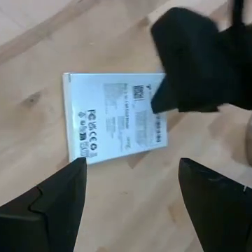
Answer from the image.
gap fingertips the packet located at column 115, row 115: 118 mm
